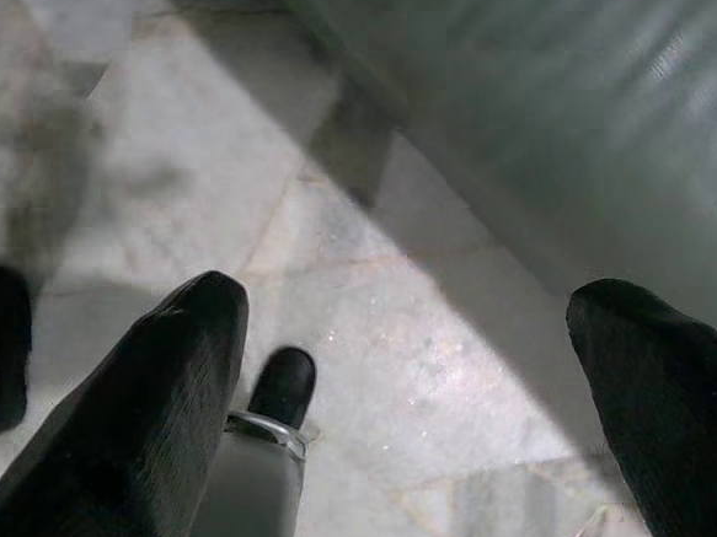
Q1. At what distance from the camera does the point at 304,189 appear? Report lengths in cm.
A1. roughly 66.4 cm

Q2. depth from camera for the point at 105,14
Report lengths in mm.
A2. roughly 649 mm

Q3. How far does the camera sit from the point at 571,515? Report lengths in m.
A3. roughly 0.683 m

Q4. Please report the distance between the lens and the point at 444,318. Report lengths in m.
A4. roughly 0.670 m

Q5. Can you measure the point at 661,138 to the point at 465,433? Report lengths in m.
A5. roughly 0.530 m

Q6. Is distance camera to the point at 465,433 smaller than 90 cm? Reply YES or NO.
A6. YES

